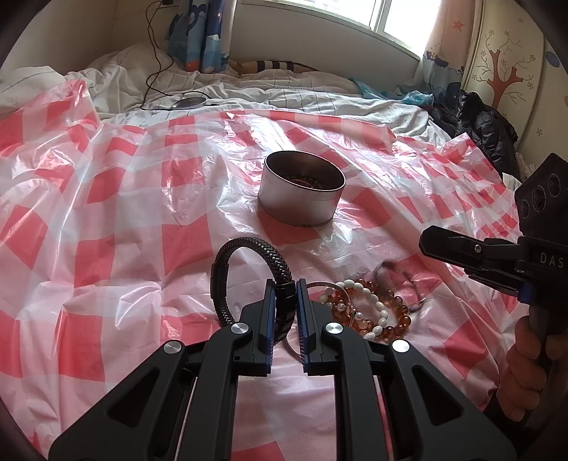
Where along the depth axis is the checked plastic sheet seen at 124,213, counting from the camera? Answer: 19.5 centimetres
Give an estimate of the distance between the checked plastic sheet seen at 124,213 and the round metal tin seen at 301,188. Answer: 19.5 centimetres
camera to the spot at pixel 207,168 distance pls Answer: 26.9 centimetres
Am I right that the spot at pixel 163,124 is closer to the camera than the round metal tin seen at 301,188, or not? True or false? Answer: false
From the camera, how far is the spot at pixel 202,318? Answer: 15.0 centimetres
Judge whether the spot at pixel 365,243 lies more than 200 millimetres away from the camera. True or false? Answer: true
